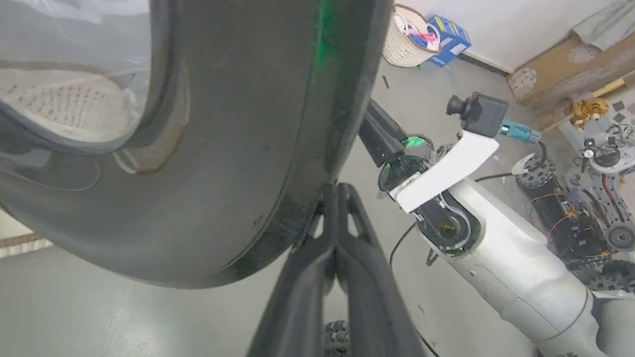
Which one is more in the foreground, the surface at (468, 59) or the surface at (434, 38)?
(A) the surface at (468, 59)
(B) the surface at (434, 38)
(B) the surface at (434, 38)
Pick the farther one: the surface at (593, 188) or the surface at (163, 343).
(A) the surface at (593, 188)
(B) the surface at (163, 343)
(A) the surface at (593, 188)
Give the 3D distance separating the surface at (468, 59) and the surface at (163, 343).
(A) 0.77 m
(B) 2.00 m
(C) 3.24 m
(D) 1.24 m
(B) 2.00 m
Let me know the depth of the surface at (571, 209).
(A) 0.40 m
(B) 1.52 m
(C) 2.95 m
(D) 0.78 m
(B) 1.52 m
